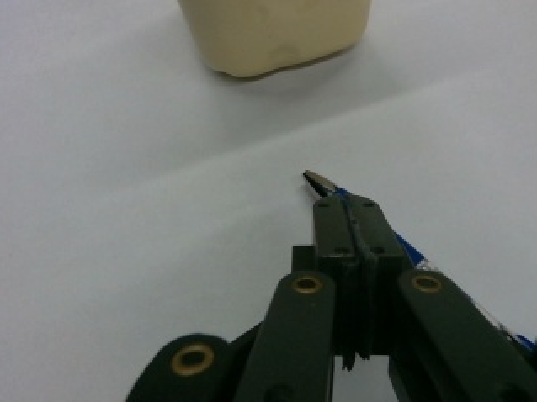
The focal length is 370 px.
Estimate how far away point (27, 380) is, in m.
0.114
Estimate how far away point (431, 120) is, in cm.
16.1
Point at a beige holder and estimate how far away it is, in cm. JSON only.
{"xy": [260, 36], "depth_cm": 14.7}
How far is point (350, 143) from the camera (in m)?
0.156
